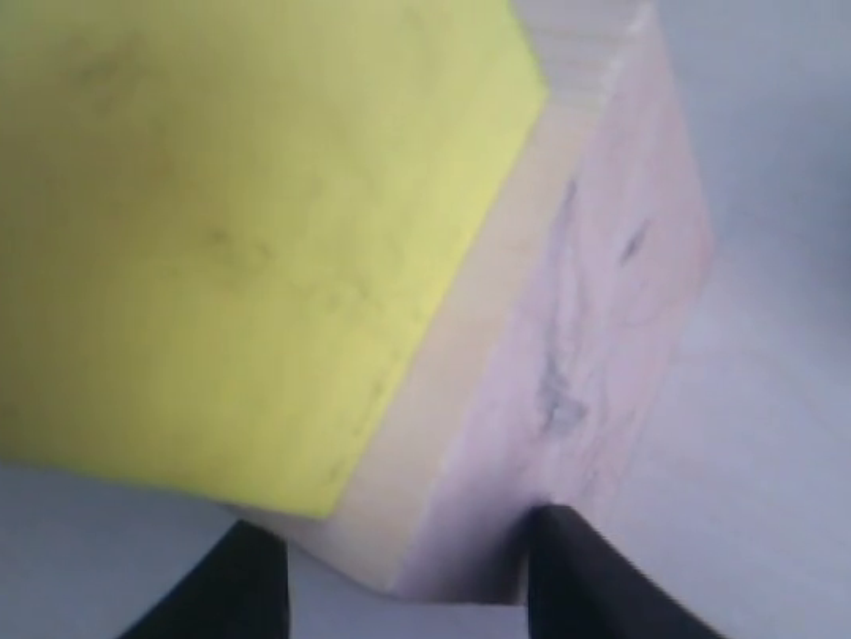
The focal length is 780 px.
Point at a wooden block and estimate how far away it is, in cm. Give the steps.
Pixel: (524, 396)
Edge pixels: (394, 593), (664, 51)
Size in pixels = √((664 - 394)² + (593 - 51)²) = 606 px
Real size ≈ 7.1 cm
Depth = focal length · real size / size in pixels = 780 · 7.1 / 606 = 9.1 cm
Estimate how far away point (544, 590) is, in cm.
10.7
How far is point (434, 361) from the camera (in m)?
0.09
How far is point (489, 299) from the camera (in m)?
0.09
